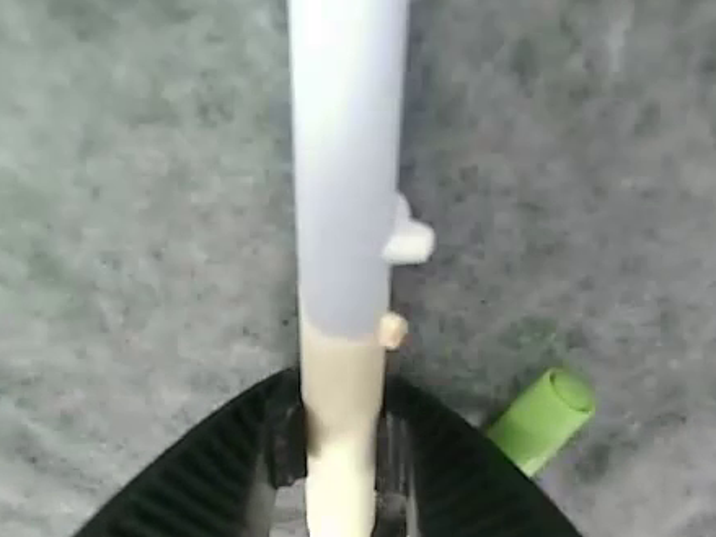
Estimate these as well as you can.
Given the green-capped marker at 537,418 and the white pen at 344,134, return the one closer to the camera.
the white pen

Given the spot at 263,459 and the spot at 658,149, return the one closer to the camera.
the spot at 658,149

Given the spot at 224,315 and the spot at 400,129, return the one closer to the camera.
the spot at 400,129

Find the distance between the spot at 150,278 and the camera. Roughly is fine. Spell it out.
one hundred three millimetres

What's the straight distance from the green-capped marker at 537,418 over to the spot at 400,129? Roughly is fine. Spell it out.
forty-nine millimetres

What depth does the camera see the spot at 446,343 at? Roughly is fine. Spell it out.
one hundred five millimetres

How far back from the lens is the spot at 565,534? Roughly is fine. Spell it out.
ninety millimetres

Quick check: how far is the white pen at 344,134 from the spot at 658,149? Roughly is fine. Spell it out.
thirty-six millimetres

